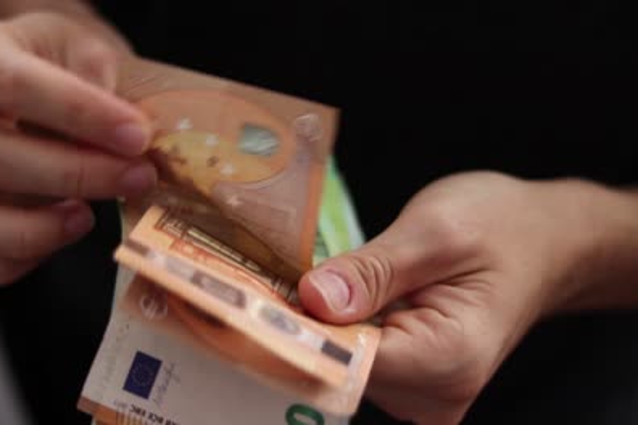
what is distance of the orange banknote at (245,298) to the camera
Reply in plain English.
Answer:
The depth of the orange banknote at (245,298) is 36.5 cm.
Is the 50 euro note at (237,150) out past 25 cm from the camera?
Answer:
yes
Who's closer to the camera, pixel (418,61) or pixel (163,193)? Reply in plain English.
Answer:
Of the two, pixel (418,61) and pixel (163,193), the one nearest the camera is pixel (163,193).
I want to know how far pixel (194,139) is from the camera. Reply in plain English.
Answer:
The range from the camera to pixel (194,139) is 42.1 cm.
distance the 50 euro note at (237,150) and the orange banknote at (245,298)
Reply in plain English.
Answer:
The distance of the 50 euro note at (237,150) from the orange banknote at (245,298) is about 7.3 cm.
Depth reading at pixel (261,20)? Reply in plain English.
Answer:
The distance between the lens and pixel (261,20) is 55.5 cm.
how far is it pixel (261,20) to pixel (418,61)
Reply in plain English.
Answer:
The Euclidean distance from pixel (261,20) to pixel (418,61) measures 7.6 cm.
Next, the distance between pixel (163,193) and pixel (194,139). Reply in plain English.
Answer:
The estimated distance from pixel (194,139) to pixel (163,193) is 2.2 cm.
